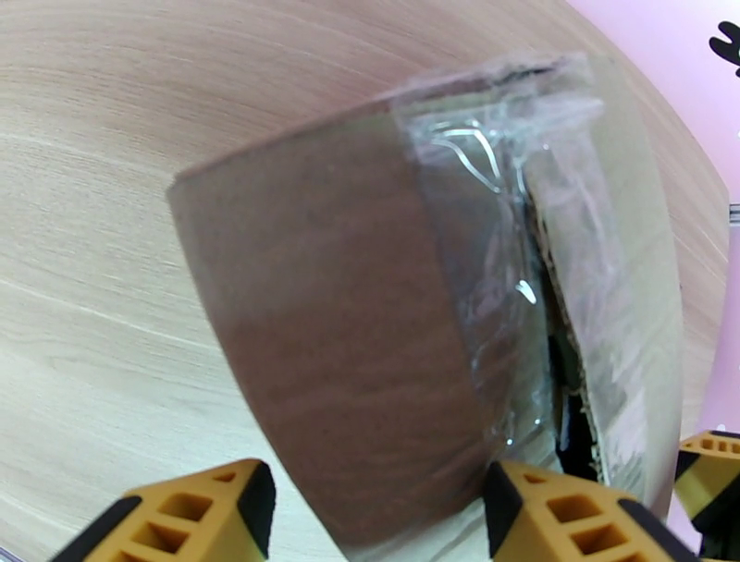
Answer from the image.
Tell me which of the spot at pixel column 420, row 263 and the spot at pixel column 237, row 393 sits nearer to the lens.
Answer:
The spot at pixel column 420, row 263.
I'm checking: the spot at pixel column 265, row 47 further than 10 cm from the camera?
Answer:
Yep.
Calculate the distance from the spot at pixel column 509, row 27 to the spot at pixel column 593, row 422. I need it in cm.
Answer:
Roughly 33.2 cm.
Which is further off, the spot at pixel column 110, row 163 or the spot at pixel column 593, row 422?
Answer:
The spot at pixel column 110, row 163.
please estimate depth for the spot at pixel column 399, row 399
I need it in cm.
Answer:
Roughly 7.2 cm.
Camera distance of the spot at pixel column 509, row 27, in cm?
Answer:
Roughly 27.0 cm.
